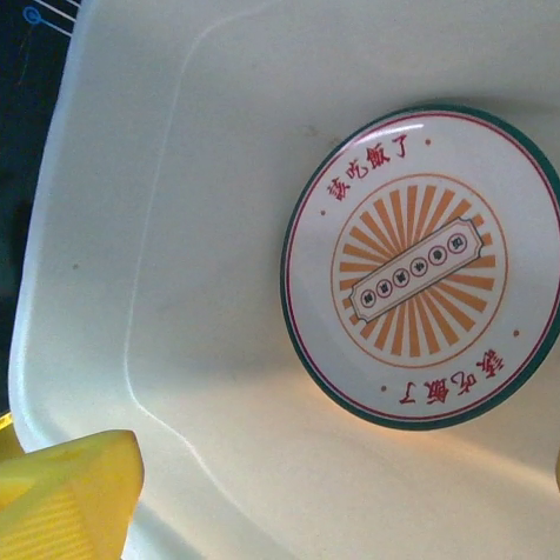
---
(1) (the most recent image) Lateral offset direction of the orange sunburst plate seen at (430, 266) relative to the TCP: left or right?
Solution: Right.
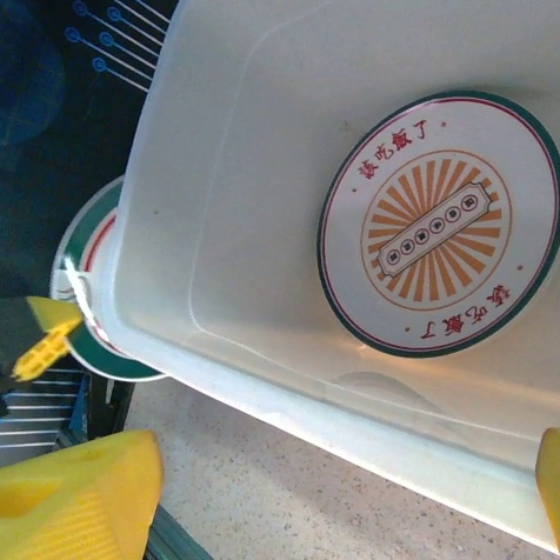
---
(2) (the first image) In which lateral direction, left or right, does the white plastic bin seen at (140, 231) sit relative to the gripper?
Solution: Left.
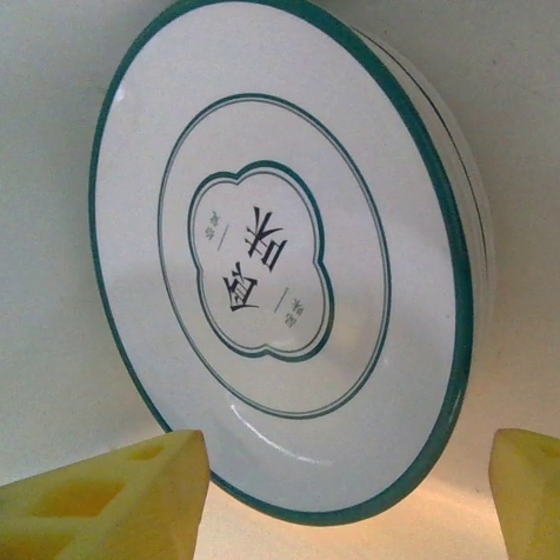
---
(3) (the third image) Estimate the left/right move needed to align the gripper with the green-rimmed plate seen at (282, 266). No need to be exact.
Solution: Left: 22mm.
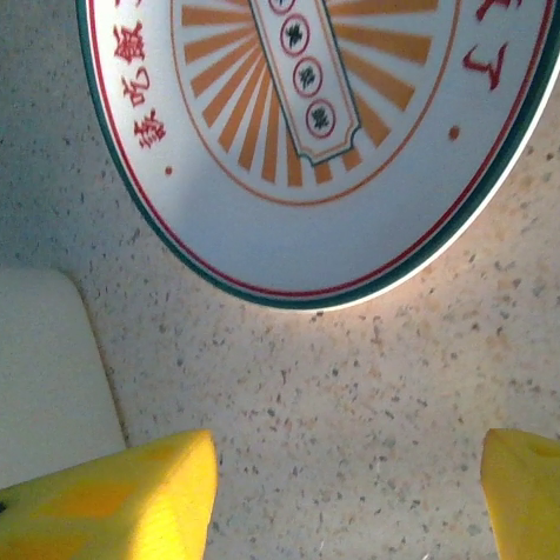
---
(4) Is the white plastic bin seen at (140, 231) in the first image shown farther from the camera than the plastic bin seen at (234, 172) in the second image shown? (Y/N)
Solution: N.
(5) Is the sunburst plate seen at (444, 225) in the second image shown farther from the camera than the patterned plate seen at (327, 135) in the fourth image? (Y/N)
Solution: Y.
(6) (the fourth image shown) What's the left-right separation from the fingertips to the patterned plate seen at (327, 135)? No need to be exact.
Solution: Left: 6mm.
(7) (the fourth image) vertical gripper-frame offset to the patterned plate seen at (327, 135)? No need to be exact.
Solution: Up: 50mm.
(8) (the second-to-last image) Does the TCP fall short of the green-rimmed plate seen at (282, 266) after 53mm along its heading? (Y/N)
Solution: Y.
